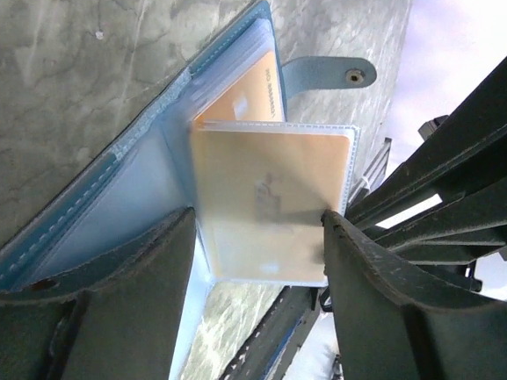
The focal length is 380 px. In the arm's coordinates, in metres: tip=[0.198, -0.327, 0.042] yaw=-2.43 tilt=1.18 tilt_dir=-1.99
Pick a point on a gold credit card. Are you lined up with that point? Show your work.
Gold credit card: at (271, 175)
Going straight down, the gripper lands at: (258, 216)
Offset right in the image ~ 0.001 m
Offset up in the image ~ 0.019 m
Image right, in the arm's axes = (cos(yaw), sin(yaw)) = (cos(-2.43), sin(-2.43)) = (-0.757, -0.653)
Image up, in the arm's axes = (-sin(yaw), cos(yaw)) = (0.653, -0.757)
Move = offset right * image right + offset up * image up = 0.001 * (-0.757, -0.653) + 0.019 * (0.653, -0.757) = (0.012, -0.015) m
Goal = tip + move = (0.198, -0.327) + (0.012, -0.015) = (0.210, -0.342) m
Length of the move = sqrt(0.012**2 + (-0.015)**2) = 0.019 m
Lined up (within 0.02 m)? 0.019 < 0.02, so yes
